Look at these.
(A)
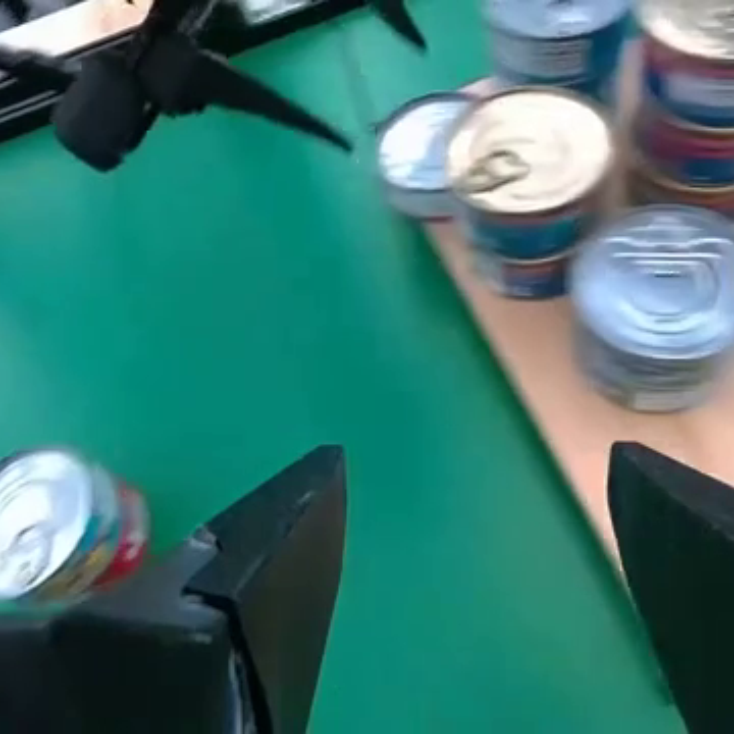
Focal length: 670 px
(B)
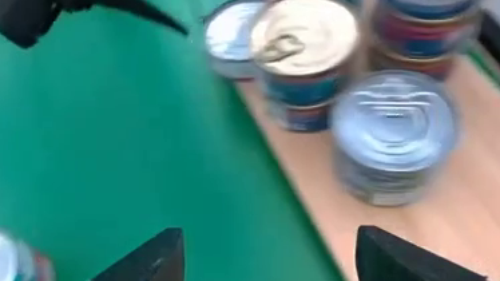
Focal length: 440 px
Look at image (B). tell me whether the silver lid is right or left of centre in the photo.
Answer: right
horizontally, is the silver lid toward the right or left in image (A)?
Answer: right
